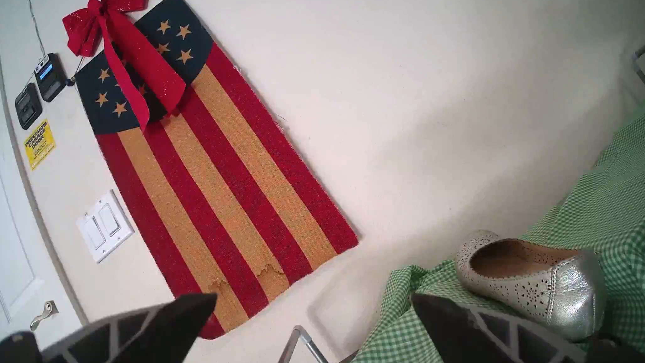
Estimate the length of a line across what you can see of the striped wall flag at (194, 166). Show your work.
Physical size: about 33.3 cm
Endpoints: (130, 212), (270, 115)
Size in the image = sqrt((270 - 130)^2 + (212 - 115)^2) = 170 px
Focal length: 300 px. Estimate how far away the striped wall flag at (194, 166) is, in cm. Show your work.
Depth = focal length * physical size / size in the image = 300 * 33.3 / 170 = 58.8 cm
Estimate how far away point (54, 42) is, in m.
0.688
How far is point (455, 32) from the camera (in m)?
0.542
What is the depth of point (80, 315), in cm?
58.1
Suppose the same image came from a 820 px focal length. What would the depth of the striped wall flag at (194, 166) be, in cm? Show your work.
Depth = focal length * physical size / size in the image = 820 * 33.3 / 170 = 160.6 cm
